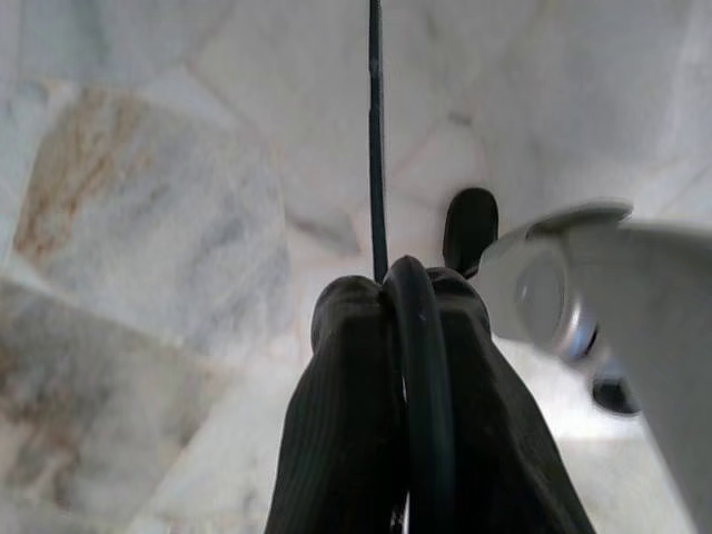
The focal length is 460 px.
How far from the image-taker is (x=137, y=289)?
0.658 metres

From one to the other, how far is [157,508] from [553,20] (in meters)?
0.904

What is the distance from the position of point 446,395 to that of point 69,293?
2.449 ft

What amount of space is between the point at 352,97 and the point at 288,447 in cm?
60.1

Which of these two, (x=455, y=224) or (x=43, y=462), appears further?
(x=43, y=462)

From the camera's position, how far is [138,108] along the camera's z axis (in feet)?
2.073

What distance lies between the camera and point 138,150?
2.094 feet

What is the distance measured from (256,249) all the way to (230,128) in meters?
0.172

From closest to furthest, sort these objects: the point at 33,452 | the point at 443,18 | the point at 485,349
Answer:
the point at 485,349
the point at 443,18
the point at 33,452

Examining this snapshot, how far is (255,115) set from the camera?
62.2cm

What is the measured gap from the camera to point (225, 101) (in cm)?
62.3

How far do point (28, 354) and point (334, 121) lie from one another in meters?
0.570

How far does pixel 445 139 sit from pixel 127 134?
1.464ft

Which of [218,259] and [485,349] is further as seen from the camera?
[218,259]

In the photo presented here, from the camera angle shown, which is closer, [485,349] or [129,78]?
[485,349]

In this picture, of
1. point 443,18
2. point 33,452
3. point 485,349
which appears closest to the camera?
point 485,349

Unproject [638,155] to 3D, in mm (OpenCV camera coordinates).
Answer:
(375, -149, 608)

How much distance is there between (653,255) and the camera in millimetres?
203

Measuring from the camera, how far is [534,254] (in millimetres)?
277

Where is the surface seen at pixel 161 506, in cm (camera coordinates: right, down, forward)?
(-30.6, 37.1, 69.1)

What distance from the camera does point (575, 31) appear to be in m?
0.592

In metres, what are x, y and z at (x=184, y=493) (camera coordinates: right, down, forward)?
(-0.270, 0.349, 0.687)

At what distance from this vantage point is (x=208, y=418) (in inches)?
26.47
